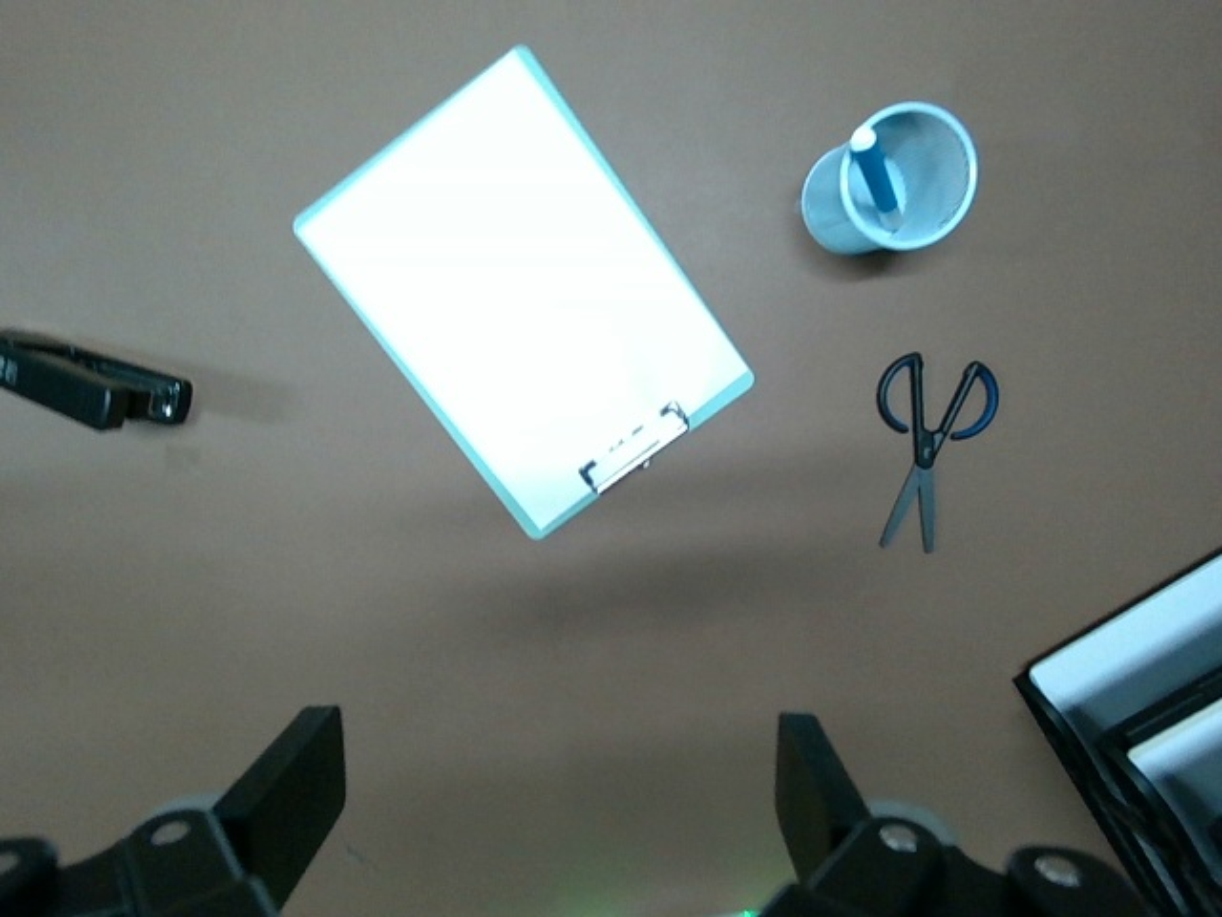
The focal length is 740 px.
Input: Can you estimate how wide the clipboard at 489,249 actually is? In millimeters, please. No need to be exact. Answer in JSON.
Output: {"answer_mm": 309}
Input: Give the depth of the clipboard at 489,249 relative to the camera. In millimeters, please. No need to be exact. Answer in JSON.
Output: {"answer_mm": 566}
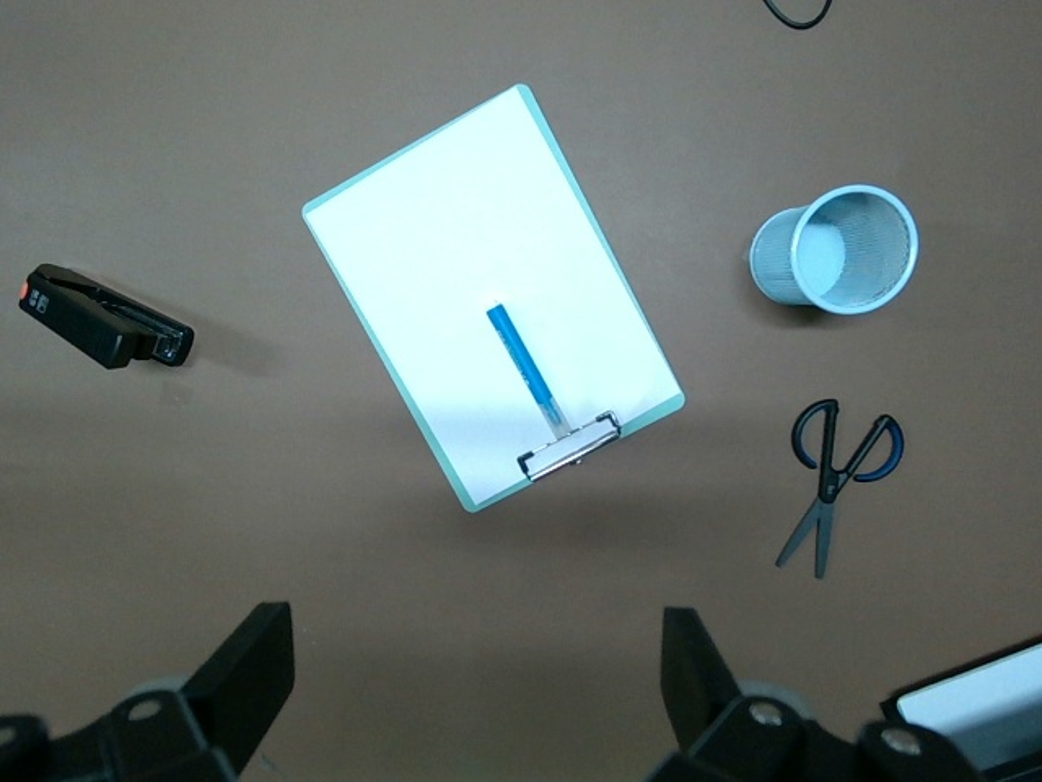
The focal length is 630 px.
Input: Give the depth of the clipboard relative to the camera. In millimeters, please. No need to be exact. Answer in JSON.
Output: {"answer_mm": 543}
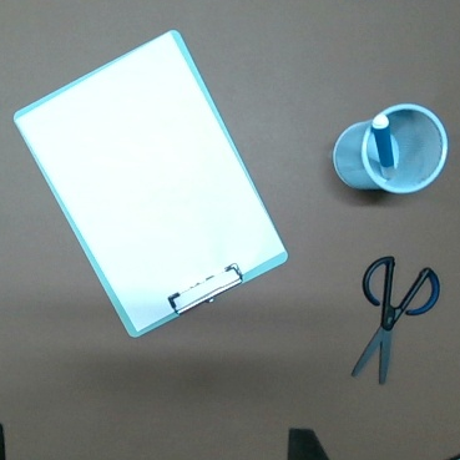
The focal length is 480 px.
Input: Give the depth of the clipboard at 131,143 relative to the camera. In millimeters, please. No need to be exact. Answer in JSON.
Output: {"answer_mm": 583}
